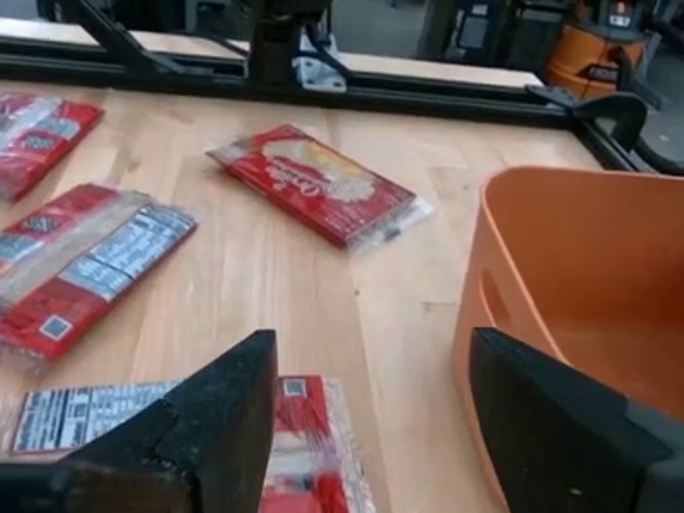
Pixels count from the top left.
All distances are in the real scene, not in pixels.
Q: Kindly provide the distance between the point at (333, 489) and the point at (217, 282). Tell me briefly.
A: Roughly 169 mm in a straight line.
Q: What's the camera depth reading for the point at (331, 312)? Tell me briefly.
A: I'd say 373 mm.
Q: Hey, which is nearer the camera, the point at (643, 375) or the point at (38, 137)? Tell me briefly.
A: I'd say the point at (643, 375).
